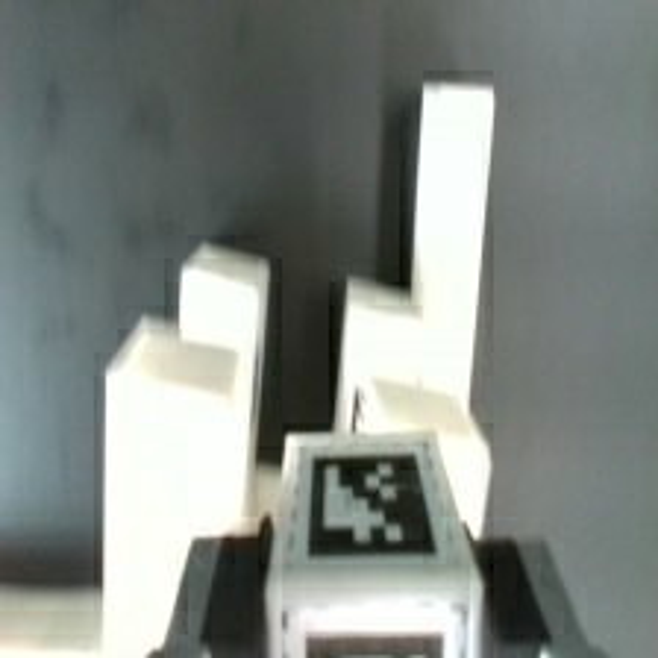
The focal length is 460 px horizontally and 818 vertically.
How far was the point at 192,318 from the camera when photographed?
186mm

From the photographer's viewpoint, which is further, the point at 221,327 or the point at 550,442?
the point at 550,442

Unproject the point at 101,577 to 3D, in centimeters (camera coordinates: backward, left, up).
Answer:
(-23.6, 11.8, -7.2)

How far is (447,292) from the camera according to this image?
192mm

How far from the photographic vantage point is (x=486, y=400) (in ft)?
0.766

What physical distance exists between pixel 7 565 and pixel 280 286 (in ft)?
0.524

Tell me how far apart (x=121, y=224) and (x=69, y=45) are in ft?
0.151

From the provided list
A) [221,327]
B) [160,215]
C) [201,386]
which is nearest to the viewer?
[201,386]

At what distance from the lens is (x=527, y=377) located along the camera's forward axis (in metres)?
0.233

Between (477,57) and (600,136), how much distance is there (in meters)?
0.063

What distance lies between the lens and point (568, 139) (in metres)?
0.215

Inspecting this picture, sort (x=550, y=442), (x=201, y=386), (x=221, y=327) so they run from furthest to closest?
(x=550, y=442), (x=221, y=327), (x=201, y=386)

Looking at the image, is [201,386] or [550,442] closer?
[201,386]

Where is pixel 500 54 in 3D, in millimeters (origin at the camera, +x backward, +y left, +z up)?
(-207, -74, 67)

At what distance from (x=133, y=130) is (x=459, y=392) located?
15.5cm

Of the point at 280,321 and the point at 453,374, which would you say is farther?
the point at 280,321

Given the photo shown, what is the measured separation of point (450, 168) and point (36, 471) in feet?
0.683

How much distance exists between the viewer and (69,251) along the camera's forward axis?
0.209 m

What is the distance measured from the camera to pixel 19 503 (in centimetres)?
22.7

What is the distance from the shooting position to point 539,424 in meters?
0.237

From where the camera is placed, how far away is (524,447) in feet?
0.784

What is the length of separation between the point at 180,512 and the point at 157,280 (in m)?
0.107

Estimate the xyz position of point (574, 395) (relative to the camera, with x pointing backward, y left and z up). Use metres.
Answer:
(-0.236, -0.122, -0.020)
